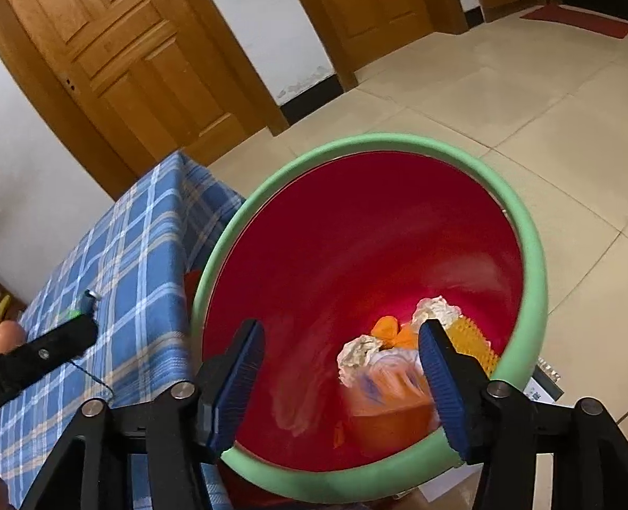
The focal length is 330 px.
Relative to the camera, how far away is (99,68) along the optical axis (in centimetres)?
124.0

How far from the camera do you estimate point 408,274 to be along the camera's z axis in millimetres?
354

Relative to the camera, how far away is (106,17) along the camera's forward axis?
3.549 ft

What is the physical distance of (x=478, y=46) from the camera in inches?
54.43

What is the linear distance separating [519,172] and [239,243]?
0.87 m

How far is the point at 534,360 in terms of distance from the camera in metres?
0.11

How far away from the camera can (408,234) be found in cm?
29.7

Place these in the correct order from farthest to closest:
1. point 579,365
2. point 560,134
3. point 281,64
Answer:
point 281,64, point 560,134, point 579,365

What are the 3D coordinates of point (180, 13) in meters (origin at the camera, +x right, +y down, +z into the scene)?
(-0.712, -1.199, 1.225)

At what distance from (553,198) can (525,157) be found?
19.3 cm

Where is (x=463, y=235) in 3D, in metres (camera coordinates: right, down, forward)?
(0.123, -0.015, 0.252)

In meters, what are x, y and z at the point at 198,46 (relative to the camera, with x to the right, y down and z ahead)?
(-0.626, -1.065, 1.377)

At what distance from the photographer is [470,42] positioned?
56.59 inches

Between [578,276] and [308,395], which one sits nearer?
[308,395]

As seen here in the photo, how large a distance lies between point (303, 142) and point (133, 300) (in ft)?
4.41

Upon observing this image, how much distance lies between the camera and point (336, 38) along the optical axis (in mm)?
1414

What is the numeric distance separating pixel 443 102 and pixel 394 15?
37.35 inches

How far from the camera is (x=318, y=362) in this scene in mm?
358

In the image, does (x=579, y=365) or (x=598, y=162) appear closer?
(x=579, y=365)

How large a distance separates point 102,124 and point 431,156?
186.2cm

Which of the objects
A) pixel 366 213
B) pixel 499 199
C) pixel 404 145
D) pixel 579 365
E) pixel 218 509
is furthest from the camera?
pixel 579 365

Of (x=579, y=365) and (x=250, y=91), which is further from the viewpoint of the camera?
(x=250, y=91)

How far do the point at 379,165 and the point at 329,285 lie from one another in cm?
14.7
